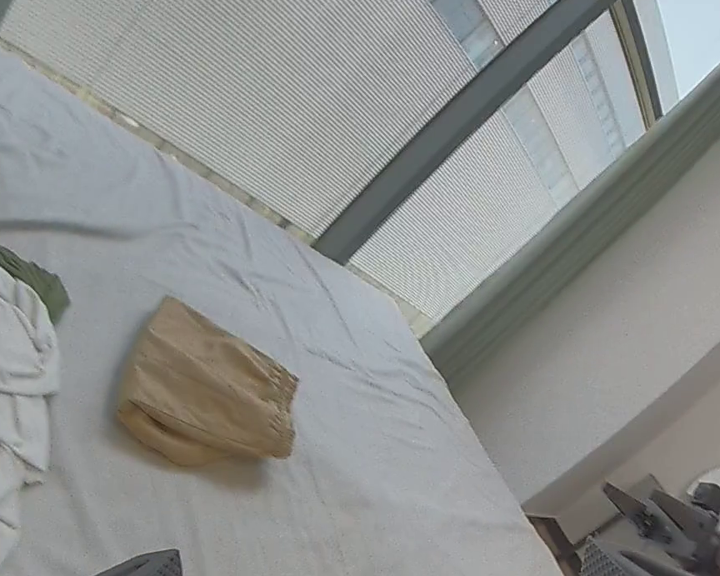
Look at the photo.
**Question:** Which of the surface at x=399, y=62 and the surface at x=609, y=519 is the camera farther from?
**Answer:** the surface at x=609, y=519

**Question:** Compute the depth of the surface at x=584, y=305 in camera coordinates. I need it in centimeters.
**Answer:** 209 cm

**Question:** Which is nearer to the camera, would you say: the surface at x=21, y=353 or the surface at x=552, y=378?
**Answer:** the surface at x=21, y=353

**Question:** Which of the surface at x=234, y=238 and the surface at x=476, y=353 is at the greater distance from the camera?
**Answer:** the surface at x=476, y=353

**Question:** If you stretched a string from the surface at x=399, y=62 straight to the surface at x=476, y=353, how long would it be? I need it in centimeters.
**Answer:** 146 cm

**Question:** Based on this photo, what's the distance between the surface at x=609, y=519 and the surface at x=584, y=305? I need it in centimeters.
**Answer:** 130 cm

